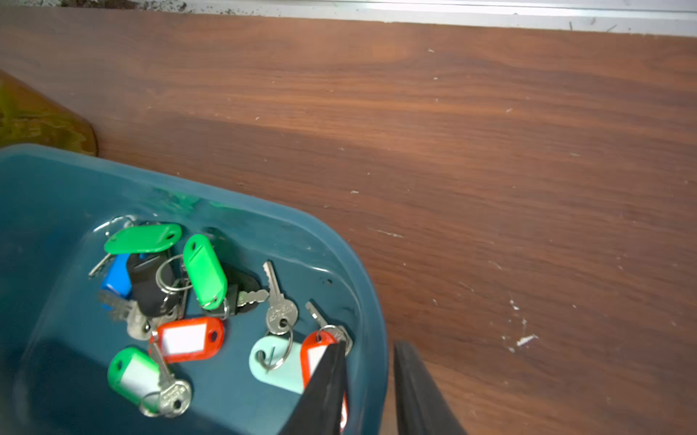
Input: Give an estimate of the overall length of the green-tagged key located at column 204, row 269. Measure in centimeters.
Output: 4.4 centimeters.
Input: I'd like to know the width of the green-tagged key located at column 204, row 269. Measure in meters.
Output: 0.020 meters.
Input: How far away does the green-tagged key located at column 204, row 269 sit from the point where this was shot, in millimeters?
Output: 150 millimeters.
